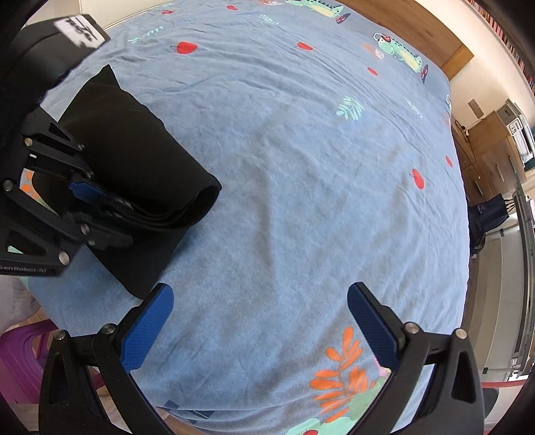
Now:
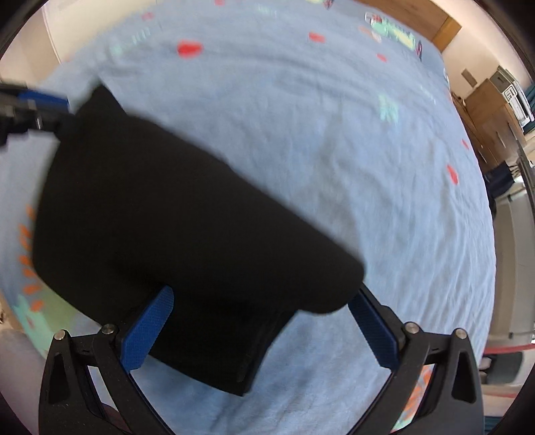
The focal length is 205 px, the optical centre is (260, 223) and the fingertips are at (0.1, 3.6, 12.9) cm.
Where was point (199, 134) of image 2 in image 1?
[168, 110]
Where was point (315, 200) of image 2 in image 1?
[238, 164]
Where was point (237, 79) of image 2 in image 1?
[213, 73]
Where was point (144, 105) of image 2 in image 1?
[138, 86]
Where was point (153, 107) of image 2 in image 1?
[144, 88]
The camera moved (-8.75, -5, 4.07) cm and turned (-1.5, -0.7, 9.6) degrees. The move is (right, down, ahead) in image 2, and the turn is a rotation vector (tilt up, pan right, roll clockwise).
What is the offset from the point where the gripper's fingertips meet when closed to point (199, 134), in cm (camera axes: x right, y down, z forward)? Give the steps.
In image 1: (168, 110)
Lens distortion: too large to triangulate
Depth by eye ≈ 18.9 cm
Right of the camera ≈ -6.3 cm
Down from the camera ≈ -9.2 cm
Offset = (right, down, depth) - fingertips = (-6.3, -9.2, 18.9) - (0.1, 3.6, 12.9) = (-6.4, -12.8, 6.0) cm
If I closed now, would that point be between the fingertips? no
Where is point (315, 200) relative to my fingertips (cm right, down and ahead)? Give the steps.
In image 1: (238, 164)
Lens distortion: small
With the camera's turn undone = (238, 164) rotated by (1.5, 0.7, -9.6) degrees = (230, 163)
Shift in x = 230 - 315 = -85 px
Pixels from centre = 230 - 260 = -30 px
Depth = (focal length × move right - pixels from centre × move ahead) / shift = (205 × (-8.75) - (-30) × 4.07) / (-85) = (-1793.75 - (-122.1)) / (-85) = -1671.65 / (-85) = 19.7 cm
Right of the camera ≈ 5.4 cm
Down from the camera ≈ -2.3 cm
Offset = (right, down, depth) - fingertips = (5.4, -2.3, 19.7) - (0.1, 3.6, 12.9) = (5.3, -5.9, 6.8) cm
If I closed now, would that point be between the fingertips? no
